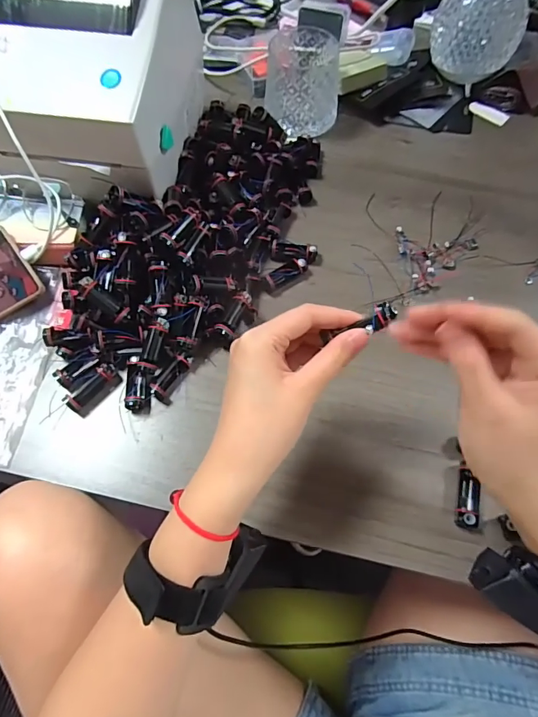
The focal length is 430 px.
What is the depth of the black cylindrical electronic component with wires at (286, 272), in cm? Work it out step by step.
Opposite edges: (267, 284), (307, 262)
Physical size ≈ 4.5 cm
Size in the image = √((307 − 267)² + (284 − 262)²) = 46 px
Depth = focal length × physical size / size in the image = 430 × 4.5 / 46 = 42.1 cm
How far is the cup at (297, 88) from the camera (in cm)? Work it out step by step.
Opposite edges: (307, 27), (298, 137)
Physical size ≈ 13.0 cm
Size in the image = √((307 − 298)² + (137 − 27)²) = 110 px
Depth = focal length × physical size / size in the image = 430 × 13.0 / 110 = 50.8 cm
